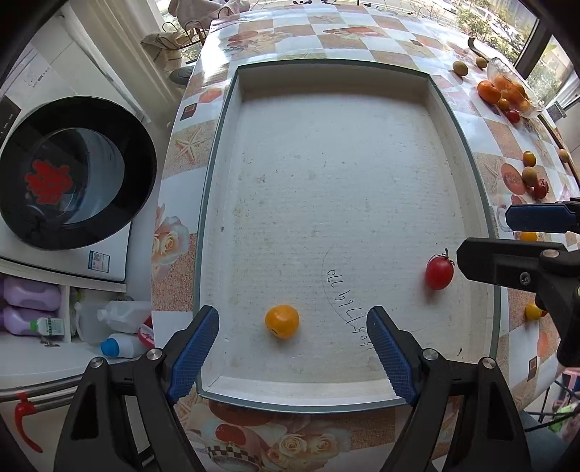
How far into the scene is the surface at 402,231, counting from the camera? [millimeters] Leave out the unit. 152
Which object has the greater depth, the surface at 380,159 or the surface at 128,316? surface at 128,316
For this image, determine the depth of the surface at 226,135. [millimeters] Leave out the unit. 165
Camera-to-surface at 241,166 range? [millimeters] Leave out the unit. 177
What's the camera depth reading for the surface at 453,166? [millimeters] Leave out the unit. 157
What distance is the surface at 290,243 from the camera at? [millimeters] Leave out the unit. 158
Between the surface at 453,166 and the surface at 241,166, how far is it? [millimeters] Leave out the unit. 192
